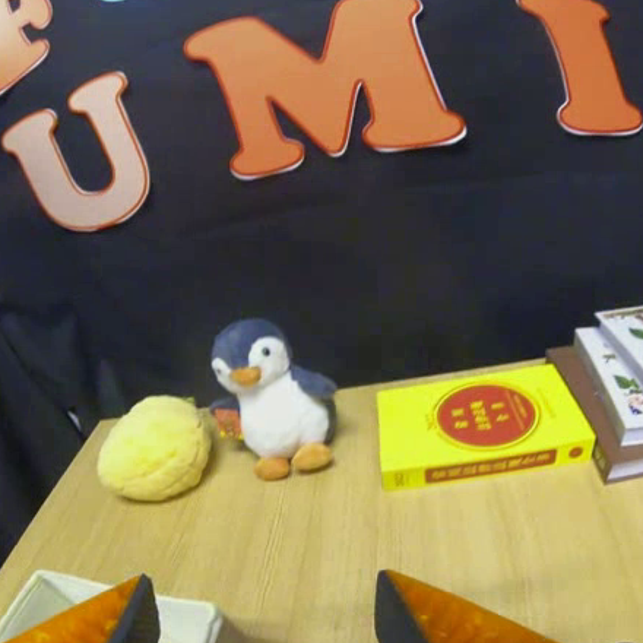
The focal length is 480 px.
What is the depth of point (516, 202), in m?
0.608
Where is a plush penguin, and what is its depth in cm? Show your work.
Position in the image: (271, 399)
Edge pixels: (232, 425), (314, 371)
Size in pixels = √((314 - 232)² + (425 - 371)²) = 98 px
Actual size ≈ 13.8 cm
Depth = focal length · actual size / size in pixels = 480 · 13.8 / 98 = 67.6 cm
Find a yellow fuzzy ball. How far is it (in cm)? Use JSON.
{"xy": [154, 447], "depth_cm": 62.8}
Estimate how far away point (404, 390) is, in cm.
66.1
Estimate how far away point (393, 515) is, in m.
0.524
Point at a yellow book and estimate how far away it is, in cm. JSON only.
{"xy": [482, 425], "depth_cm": 55.0}
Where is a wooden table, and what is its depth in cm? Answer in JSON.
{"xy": [621, 575], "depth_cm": 33.7}
